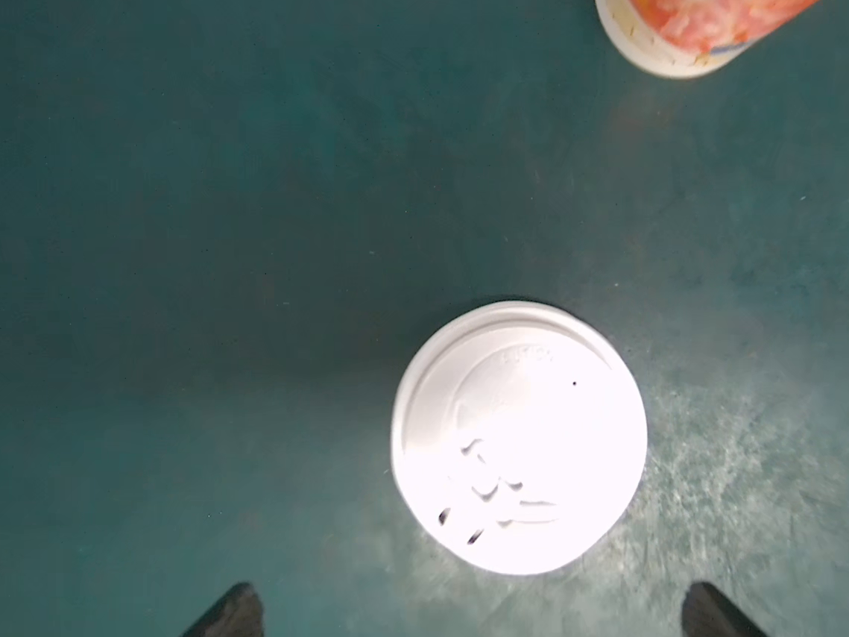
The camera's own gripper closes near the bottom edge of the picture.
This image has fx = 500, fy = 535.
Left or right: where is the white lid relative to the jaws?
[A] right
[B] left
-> [A]
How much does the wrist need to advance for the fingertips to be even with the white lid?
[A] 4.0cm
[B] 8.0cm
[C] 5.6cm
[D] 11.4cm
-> [B]
